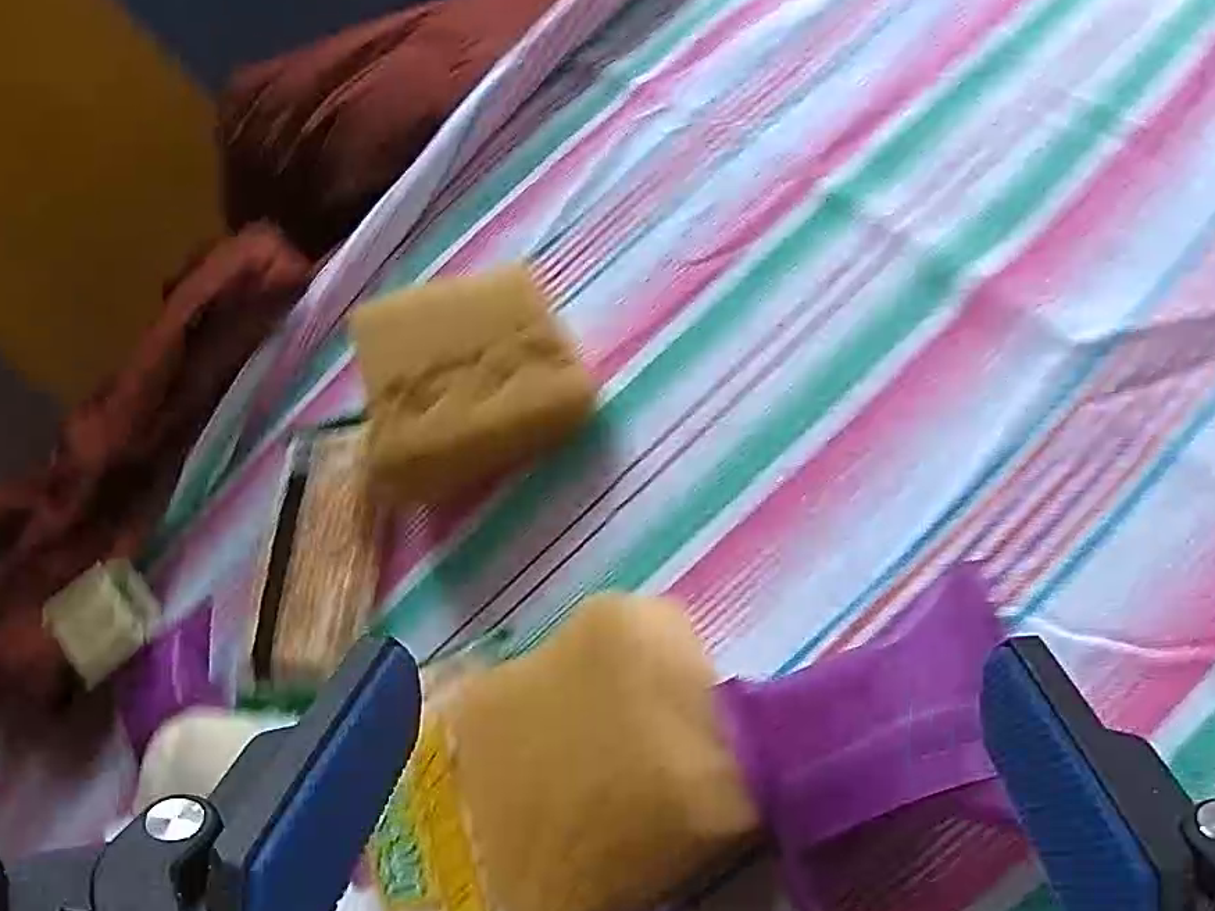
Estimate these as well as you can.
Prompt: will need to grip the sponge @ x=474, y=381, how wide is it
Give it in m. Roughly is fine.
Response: Just about 0.07 m.

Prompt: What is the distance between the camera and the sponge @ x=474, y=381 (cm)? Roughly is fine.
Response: It's 25 cm away.

